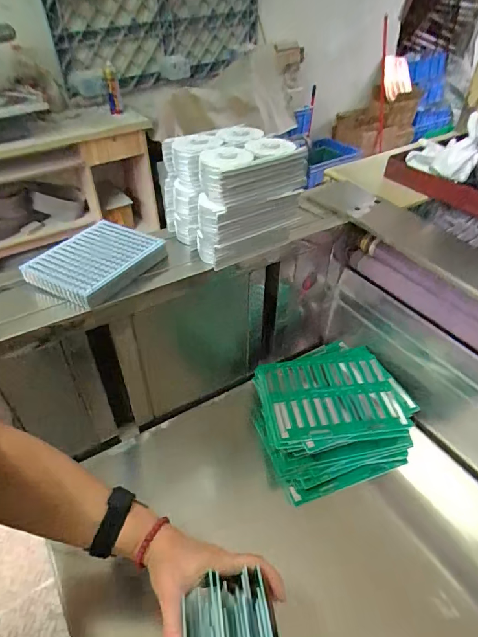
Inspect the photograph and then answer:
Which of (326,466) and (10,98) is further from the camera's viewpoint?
(10,98)

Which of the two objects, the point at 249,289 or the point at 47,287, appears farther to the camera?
the point at 249,289

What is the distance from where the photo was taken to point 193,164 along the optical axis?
0.506m

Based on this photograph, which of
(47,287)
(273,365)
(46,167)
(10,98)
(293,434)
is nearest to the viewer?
(47,287)

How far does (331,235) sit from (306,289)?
102 mm

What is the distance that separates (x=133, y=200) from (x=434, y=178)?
7.261 feet

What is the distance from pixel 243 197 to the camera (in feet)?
1.630

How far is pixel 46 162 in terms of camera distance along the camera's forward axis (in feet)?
7.234

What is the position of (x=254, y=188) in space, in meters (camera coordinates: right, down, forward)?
(0.019, -0.163, 0.499)

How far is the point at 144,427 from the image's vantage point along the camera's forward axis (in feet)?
2.286

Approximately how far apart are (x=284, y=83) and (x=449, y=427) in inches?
89.45

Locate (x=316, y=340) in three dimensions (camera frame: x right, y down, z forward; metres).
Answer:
(0.167, 0.047, 0.858)

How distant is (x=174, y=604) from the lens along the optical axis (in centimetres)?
38.4

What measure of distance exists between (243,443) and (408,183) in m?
0.631

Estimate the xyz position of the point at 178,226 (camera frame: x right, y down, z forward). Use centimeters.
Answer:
(-9.3, -14.0, 60.9)

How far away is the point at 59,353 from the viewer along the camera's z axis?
0.519m

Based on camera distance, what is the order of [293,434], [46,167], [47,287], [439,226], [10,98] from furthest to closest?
[46,167]
[10,98]
[439,226]
[293,434]
[47,287]

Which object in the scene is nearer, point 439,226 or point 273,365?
point 273,365

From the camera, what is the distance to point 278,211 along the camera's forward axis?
0.547 m

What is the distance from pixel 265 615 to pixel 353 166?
752mm

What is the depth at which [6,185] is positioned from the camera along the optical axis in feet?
7.158

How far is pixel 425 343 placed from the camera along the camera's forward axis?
2.294 ft

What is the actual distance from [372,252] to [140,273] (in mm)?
396
